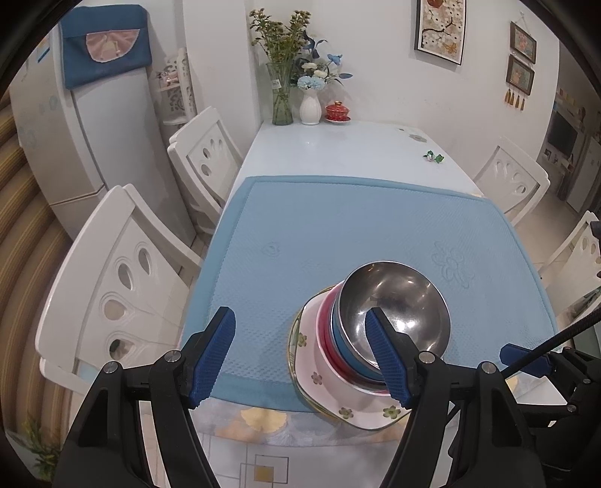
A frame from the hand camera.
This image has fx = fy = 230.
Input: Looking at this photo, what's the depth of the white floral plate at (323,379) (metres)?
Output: 0.206 m
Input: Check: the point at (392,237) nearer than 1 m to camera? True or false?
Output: true
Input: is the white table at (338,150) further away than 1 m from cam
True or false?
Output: false
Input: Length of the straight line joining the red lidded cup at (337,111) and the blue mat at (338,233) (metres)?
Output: 0.665 m
